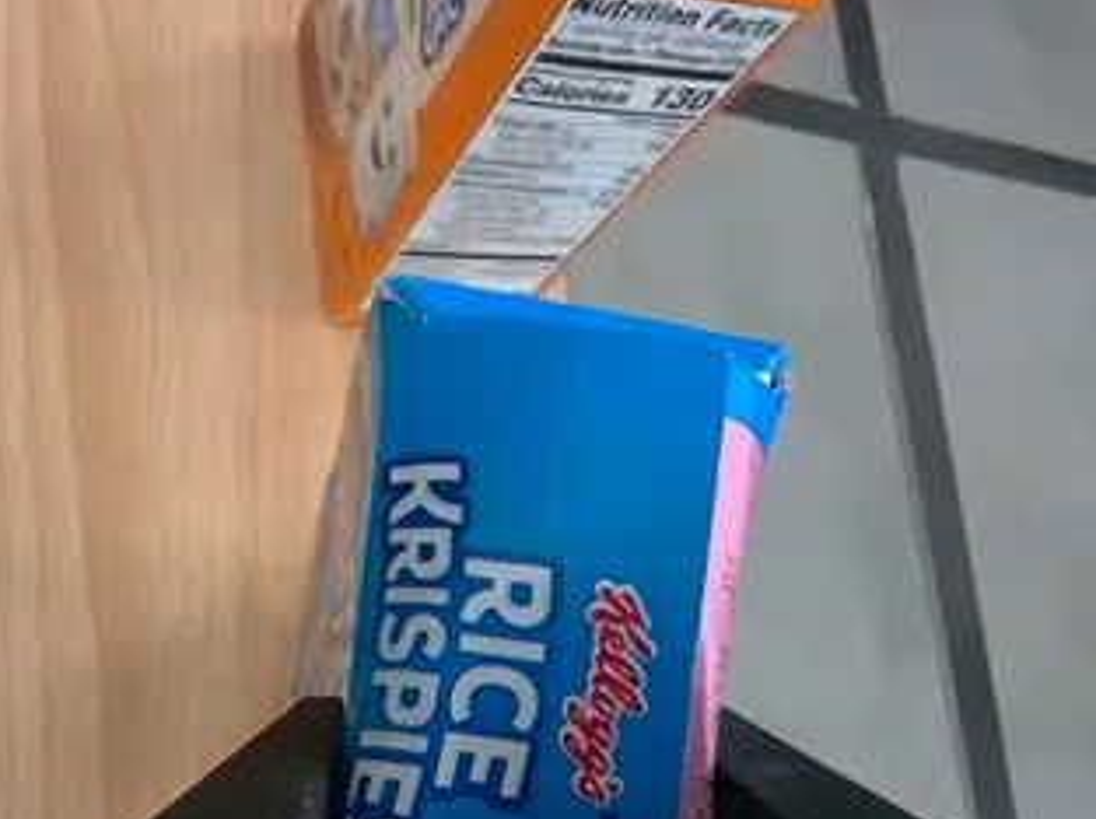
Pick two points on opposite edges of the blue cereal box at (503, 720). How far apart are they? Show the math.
Real span ~ 2.9 cm
Opposite edges: (348, 712), (715, 732)
Apparent span = sqrt((715 - 348)**2 + (732 - 712)**2) = 368 px
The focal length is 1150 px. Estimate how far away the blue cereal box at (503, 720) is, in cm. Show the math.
Distance = focal length * real span / apparent span = 1150 * 2.9 / 368 = 9.1 cm
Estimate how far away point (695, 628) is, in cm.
9.1
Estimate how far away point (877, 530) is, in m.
1.57
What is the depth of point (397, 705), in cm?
9.0
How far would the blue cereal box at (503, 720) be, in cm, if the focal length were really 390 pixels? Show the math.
Distance = focal length * real span / apparent span = 390 * 2.9 / 368 = 3.1 cm
